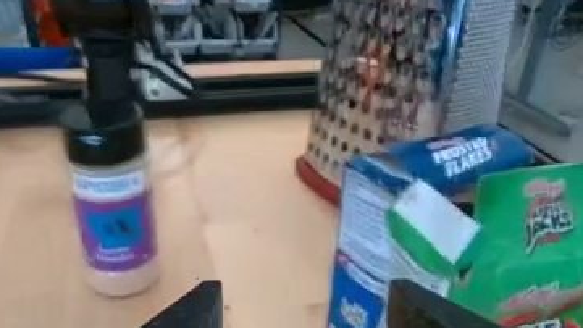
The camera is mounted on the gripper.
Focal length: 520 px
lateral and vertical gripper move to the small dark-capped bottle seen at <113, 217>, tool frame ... Left 8.8 centimeters, then down 4.9 centimeters.
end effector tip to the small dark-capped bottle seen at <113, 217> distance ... 20.1 centimeters.
